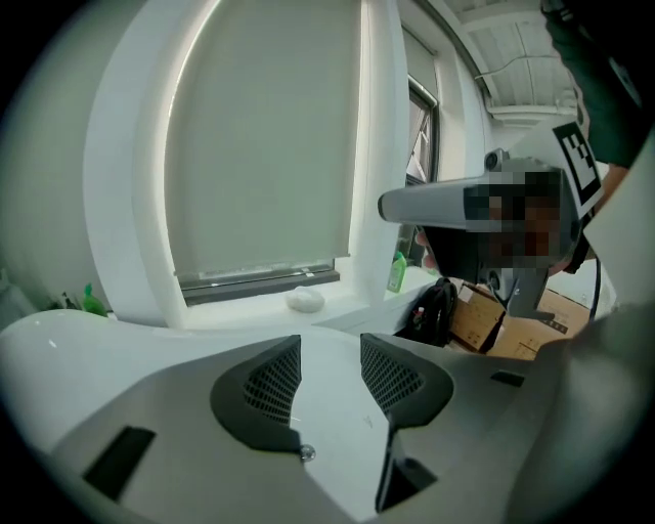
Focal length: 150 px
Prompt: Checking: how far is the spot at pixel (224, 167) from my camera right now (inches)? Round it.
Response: Around 16 in

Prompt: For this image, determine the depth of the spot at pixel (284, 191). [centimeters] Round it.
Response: Around 51 cm

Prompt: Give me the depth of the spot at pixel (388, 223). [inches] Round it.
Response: Around 22 in

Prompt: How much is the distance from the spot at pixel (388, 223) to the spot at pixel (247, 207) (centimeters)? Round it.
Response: Around 51 cm

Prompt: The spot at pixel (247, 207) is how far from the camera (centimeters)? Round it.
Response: Around 47 cm

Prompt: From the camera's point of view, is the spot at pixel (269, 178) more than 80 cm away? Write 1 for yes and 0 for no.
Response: 0

